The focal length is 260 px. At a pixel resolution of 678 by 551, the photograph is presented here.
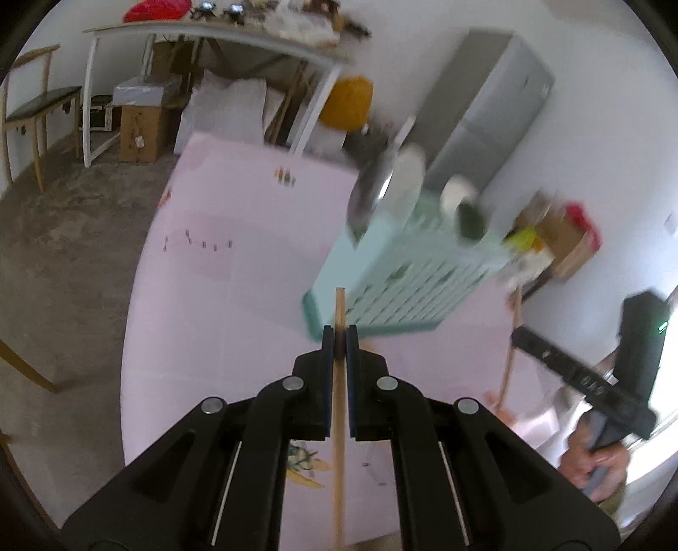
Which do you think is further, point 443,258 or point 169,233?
point 169,233

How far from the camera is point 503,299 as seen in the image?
19.58 inches

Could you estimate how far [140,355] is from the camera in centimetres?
16.0

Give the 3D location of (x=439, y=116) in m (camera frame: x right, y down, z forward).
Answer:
(0.772, -1.205, 1.684)

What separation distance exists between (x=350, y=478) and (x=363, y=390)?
161mm

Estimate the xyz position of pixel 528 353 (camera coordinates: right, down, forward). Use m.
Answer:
(0.165, 0.073, 0.176)

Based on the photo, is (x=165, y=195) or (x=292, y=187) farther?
(x=292, y=187)

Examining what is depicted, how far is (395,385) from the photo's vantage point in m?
0.08

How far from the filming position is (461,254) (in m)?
0.21

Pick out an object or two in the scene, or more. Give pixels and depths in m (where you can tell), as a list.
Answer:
- metal ladle (373,190): 0.171 m
- wooden chopstick (339,309)
- pink table (237,271): 0.261 m
- wooden chair (38,106)
- mint-green perforated utensil basket (406,279): 0.210 m
- wooden stick (507,374)

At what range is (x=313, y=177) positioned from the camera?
0.47 meters

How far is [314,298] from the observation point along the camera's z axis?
0.844 feet

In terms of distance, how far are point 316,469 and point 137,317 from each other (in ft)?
0.66

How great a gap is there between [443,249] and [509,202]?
2088mm

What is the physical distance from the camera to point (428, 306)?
0.27 m

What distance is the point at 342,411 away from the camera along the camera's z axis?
0.382ft

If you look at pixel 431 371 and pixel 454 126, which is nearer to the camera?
pixel 431 371

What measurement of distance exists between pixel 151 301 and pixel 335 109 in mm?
1679
